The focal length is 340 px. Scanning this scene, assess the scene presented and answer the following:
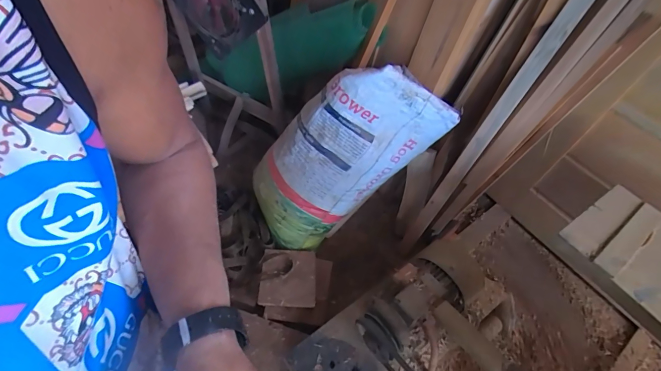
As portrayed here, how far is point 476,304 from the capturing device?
48.07 inches

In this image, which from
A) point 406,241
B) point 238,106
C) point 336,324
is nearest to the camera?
point 336,324

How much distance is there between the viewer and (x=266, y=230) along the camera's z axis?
140.1cm

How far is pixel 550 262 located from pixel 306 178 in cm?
112.3

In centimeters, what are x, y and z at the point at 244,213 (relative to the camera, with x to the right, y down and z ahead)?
(-38.4, 12.5, 151.5)

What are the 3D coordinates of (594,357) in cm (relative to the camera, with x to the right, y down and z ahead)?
(98.0, 63.8, 126.1)

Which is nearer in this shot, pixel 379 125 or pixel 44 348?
pixel 44 348

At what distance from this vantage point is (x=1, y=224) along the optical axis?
158 millimetres

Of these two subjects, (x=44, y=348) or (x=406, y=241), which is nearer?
(x=44, y=348)

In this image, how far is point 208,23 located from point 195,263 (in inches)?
48.45

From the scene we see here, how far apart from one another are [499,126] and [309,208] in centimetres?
69.7

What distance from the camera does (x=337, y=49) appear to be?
1327 millimetres

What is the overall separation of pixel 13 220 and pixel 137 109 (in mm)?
107

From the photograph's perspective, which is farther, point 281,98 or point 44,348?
point 281,98

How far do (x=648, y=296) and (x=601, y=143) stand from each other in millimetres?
650

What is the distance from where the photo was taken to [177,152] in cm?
34.8

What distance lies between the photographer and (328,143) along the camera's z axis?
1.103 m

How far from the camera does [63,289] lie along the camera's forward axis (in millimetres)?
199

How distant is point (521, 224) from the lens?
61.13 inches

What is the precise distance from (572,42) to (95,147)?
112.0cm

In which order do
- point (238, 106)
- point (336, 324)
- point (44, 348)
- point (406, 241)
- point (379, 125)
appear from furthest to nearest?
point (238, 106)
point (406, 241)
point (336, 324)
point (379, 125)
point (44, 348)

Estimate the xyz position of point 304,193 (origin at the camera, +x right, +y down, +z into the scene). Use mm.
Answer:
(-95, 30, 1214)

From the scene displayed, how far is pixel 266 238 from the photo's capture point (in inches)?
55.06
